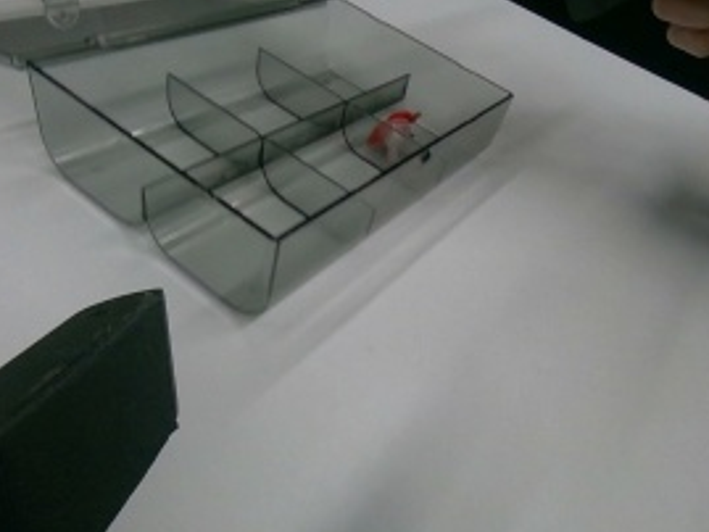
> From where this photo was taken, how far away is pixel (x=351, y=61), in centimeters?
Somewhere near 34.5 cm.
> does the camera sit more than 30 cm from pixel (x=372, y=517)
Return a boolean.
false
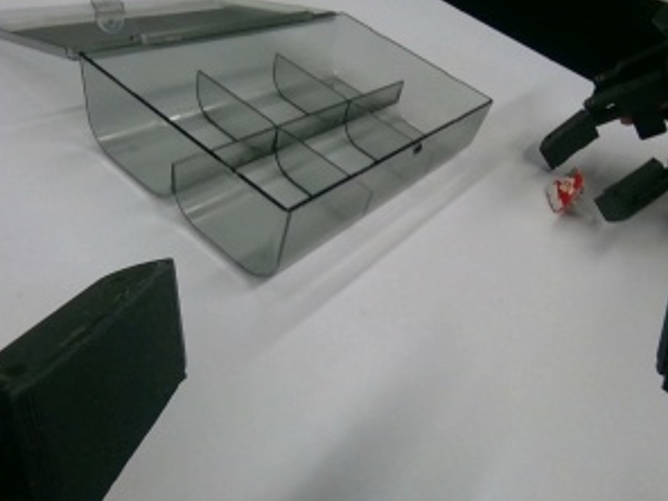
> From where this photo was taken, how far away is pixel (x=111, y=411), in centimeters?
Somewhere near 7.1 cm.
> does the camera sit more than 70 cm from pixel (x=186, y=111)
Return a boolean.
false
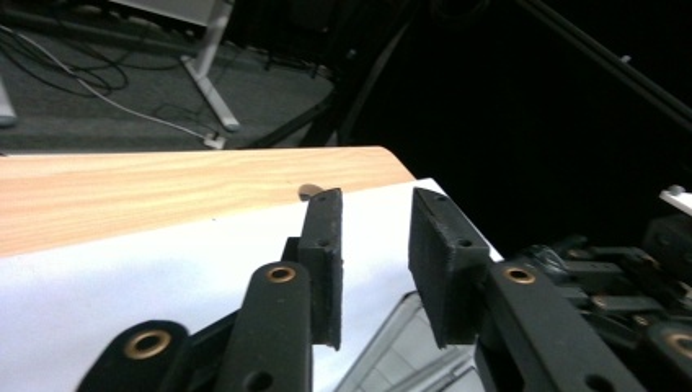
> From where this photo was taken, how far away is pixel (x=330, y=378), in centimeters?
Somewhere near 24.7 cm.
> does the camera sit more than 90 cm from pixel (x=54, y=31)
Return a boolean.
true
